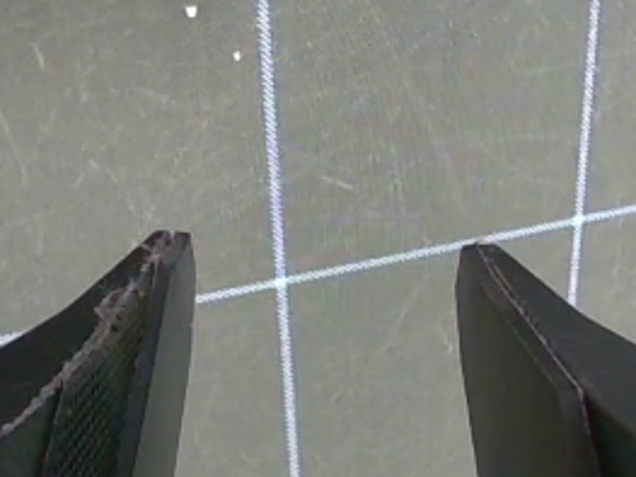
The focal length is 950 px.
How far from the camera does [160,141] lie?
0.867 ft

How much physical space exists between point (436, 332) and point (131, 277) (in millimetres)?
215

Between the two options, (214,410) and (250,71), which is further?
(214,410)

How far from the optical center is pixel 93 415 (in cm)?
9.0

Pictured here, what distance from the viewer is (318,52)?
26.5cm

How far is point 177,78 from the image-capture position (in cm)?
25.7

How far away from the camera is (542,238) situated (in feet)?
1.052

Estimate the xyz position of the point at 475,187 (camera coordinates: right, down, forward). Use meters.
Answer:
(0.050, -0.017, 0.303)

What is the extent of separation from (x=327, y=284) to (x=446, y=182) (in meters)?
0.049

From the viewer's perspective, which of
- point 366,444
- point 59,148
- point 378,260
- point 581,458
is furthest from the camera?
point 366,444

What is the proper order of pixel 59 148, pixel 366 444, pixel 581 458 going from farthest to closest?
pixel 366 444 > pixel 59 148 > pixel 581 458

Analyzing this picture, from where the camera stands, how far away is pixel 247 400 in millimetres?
315

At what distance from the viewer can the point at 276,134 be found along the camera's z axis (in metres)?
0.273

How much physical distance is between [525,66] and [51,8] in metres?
0.141

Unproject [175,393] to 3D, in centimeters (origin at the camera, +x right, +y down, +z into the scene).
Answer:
(-2.0, 2.1, 13.6)

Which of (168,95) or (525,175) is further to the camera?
(525,175)

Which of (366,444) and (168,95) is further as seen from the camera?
(366,444)

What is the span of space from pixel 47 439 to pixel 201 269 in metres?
0.211

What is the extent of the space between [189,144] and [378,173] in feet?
0.194

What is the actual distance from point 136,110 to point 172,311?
13.7 cm

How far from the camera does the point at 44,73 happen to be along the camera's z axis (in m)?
0.245

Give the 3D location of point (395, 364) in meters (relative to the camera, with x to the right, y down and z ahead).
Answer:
(0.026, 0.042, 0.326)

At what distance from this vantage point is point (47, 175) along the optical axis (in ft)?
0.850
